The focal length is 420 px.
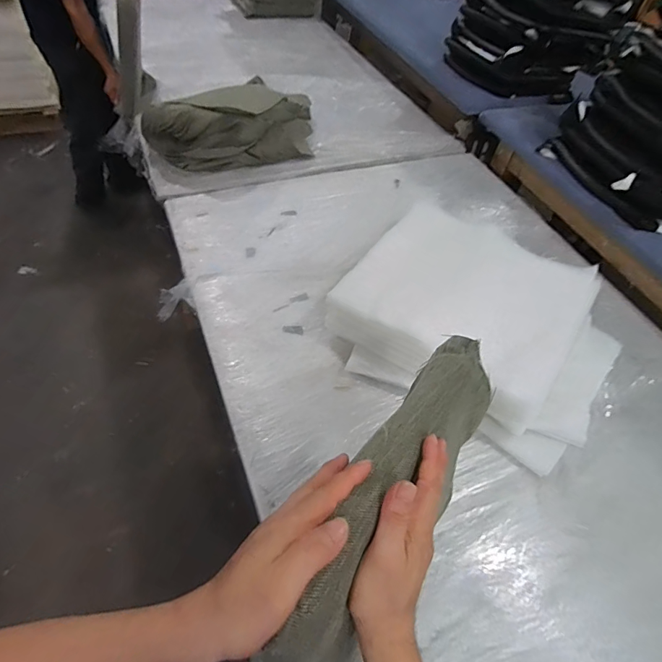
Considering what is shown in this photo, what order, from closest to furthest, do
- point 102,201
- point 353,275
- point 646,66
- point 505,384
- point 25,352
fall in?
point 505,384, point 353,275, point 646,66, point 25,352, point 102,201

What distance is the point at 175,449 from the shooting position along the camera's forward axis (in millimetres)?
1450

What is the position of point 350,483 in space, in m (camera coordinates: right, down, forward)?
(0.016, 0.129, 0.355)

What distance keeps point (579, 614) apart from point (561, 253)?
1.02 metres

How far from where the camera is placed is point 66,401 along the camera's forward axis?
1.52 metres

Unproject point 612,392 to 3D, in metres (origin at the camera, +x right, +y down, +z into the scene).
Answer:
(0.686, 0.149, 1.018)

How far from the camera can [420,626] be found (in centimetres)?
71.7

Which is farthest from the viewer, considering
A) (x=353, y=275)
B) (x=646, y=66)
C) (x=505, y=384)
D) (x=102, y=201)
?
(x=102, y=201)

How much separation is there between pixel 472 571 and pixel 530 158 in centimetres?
136.6

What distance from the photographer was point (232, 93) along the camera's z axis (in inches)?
58.24

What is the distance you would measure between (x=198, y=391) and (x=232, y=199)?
0.70m

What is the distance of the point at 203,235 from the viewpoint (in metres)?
1.24

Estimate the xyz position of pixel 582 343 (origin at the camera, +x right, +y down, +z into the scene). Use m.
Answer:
(0.628, 0.032, 1.041)

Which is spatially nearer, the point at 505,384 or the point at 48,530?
the point at 505,384

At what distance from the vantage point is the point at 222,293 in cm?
111.8

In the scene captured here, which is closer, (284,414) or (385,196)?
(284,414)

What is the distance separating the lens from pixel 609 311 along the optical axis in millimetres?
1169

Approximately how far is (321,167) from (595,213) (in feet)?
3.06

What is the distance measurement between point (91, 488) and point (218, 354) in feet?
2.53

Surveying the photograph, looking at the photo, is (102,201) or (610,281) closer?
(610,281)

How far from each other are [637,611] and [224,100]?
176.3 centimetres

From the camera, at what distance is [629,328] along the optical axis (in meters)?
1.13

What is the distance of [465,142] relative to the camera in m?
1.76
